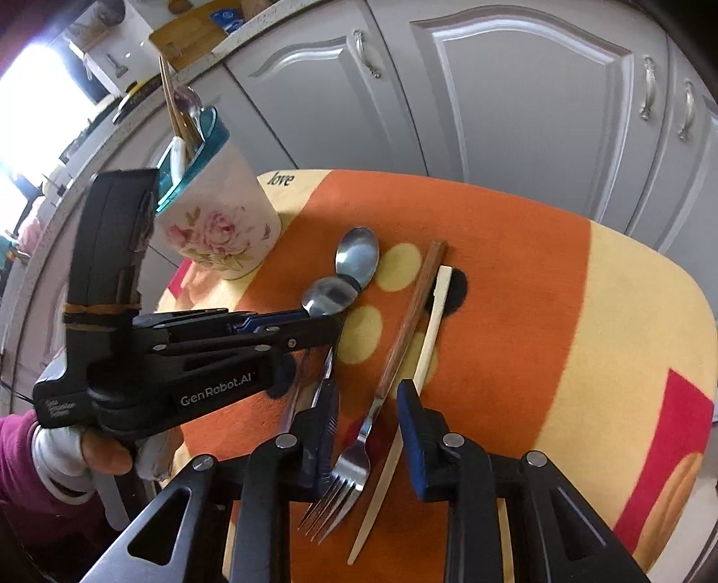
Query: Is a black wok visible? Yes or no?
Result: no
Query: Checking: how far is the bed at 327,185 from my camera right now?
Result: I can't spot any bed.
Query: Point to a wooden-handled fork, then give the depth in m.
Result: 359,449, 0.148 m
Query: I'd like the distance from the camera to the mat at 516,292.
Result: I'd say 0.155 m.
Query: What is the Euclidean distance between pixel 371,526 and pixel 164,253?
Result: Just about 0.728 m.
